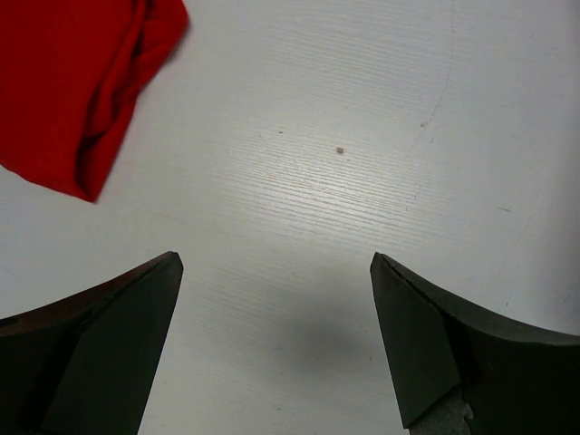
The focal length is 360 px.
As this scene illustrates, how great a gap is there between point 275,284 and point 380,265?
0.606 feet

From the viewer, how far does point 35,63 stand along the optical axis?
1.056ft

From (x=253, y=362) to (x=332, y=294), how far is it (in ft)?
0.305

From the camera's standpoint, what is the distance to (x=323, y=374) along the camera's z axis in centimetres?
30.6

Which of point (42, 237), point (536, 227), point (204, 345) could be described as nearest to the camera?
point (536, 227)

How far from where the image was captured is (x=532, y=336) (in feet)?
0.220

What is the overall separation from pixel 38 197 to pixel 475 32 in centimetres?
43.5

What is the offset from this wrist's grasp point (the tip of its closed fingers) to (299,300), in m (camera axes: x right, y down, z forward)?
(0.014, 0.051, 0.162)

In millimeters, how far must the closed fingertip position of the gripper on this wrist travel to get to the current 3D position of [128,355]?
66

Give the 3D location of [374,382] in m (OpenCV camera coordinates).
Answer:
(0.072, 0.136, 0.299)

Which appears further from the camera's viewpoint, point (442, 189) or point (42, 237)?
point (42, 237)

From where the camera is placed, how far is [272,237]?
12.46 inches

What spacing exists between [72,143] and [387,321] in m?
0.320

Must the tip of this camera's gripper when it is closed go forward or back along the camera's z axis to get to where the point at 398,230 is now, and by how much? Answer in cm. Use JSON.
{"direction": "forward", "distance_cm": 15.2}

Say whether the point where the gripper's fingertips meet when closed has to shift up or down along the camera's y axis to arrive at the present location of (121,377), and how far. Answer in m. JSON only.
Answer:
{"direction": "down", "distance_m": 0.027}

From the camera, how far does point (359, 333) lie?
0.993 feet

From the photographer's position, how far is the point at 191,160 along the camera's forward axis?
1.083 feet

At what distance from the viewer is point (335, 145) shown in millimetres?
312

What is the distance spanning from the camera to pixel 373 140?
307 millimetres

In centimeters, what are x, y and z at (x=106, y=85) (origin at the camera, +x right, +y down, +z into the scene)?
(-16.7, -12.5, 31.9)

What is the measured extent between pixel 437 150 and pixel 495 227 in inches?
3.11

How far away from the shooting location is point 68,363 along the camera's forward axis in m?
0.075

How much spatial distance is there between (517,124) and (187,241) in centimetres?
30.2

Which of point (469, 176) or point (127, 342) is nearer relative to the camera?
point (127, 342)

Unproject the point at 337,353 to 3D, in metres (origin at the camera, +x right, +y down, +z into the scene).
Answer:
(0.041, 0.113, 0.305)

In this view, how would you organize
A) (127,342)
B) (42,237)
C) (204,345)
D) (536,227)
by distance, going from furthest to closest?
(42,237) → (204,345) → (536,227) → (127,342)

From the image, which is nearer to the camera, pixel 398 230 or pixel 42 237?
pixel 398 230
